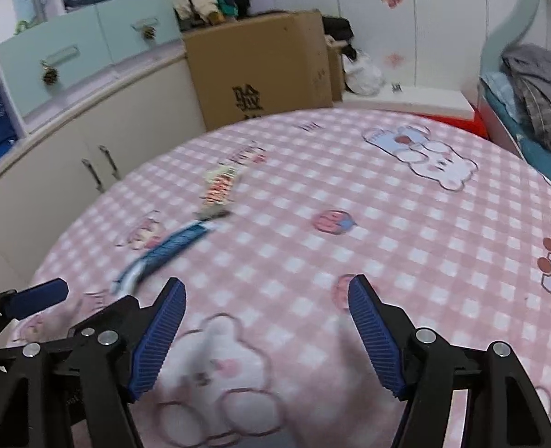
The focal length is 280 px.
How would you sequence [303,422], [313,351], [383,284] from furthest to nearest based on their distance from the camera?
[383,284]
[313,351]
[303,422]

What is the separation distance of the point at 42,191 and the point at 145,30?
685 mm

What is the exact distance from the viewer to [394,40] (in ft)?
3.767

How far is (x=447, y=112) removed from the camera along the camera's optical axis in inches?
40.75

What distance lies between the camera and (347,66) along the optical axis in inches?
45.41

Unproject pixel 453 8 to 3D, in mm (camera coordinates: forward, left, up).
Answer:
(885, -899, 1041)

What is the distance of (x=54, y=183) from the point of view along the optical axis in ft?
1.866

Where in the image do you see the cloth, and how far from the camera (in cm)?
(427, 236), 19.0 cm

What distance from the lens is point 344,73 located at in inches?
46.46

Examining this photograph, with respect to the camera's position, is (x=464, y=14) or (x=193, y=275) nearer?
(x=193, y=275)

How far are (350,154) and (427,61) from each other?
53.85 inches

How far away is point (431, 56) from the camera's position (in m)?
1.128

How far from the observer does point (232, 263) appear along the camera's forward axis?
20.5 cm

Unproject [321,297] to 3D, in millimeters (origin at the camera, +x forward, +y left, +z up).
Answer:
(173, -29, -46)

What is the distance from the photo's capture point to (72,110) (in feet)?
1.877

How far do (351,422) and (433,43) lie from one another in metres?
1.595

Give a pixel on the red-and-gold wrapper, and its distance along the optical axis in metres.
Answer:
[219, 190], 0.271 metres

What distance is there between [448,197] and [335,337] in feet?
0.515

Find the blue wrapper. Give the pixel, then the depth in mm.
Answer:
(164,253), 210 mm

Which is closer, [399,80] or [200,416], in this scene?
[200,416]
